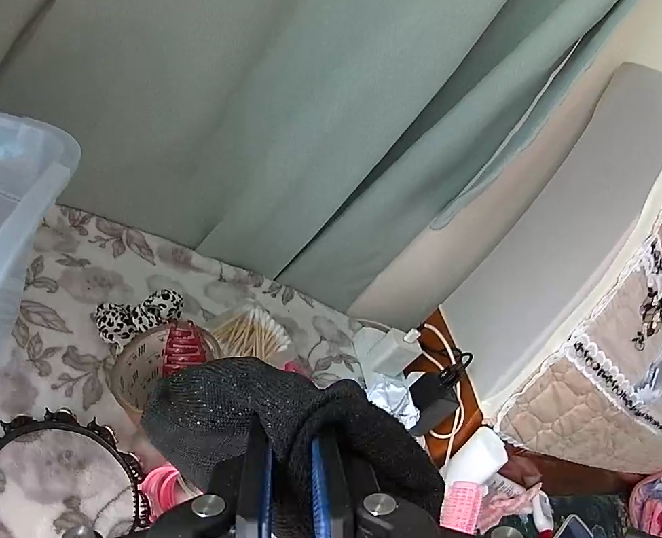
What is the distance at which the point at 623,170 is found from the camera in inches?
14.86

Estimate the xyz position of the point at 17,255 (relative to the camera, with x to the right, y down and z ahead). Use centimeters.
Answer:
(-13.9, -1.0, 14.8)

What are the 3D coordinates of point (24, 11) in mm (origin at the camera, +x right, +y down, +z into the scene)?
(-263, -250, 248)

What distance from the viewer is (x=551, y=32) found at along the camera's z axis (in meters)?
0.331

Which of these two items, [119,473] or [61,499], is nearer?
[61,499]

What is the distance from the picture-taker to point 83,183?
0.383m

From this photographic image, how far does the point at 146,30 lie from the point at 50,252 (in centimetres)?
23.5

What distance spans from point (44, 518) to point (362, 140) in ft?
1.344

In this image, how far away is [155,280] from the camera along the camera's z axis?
1.370 feet

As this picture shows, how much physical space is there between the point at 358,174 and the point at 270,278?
17.9 centimetres

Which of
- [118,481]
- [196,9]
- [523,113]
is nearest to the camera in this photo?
[118,481]

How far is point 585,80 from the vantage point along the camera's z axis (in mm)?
414

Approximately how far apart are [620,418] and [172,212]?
65.6cm

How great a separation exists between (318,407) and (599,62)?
21.67 inches

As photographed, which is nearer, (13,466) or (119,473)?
(13,466)

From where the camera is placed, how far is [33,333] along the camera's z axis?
10.88 inches

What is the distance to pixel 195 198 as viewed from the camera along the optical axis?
1.409 feet

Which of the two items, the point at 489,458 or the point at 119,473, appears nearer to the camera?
the point at 119,473

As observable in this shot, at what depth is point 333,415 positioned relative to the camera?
0.109m

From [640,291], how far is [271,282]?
0.449m

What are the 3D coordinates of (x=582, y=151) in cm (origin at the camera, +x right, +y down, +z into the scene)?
(31.4, -15.3, 43.7)

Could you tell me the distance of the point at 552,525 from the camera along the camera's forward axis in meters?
0.614

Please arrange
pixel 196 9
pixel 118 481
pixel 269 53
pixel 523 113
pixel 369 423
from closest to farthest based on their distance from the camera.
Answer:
pixel 369 423 < pixel 118 481 < pixel 196 9 < pixel 269 53 < pixel 523 113
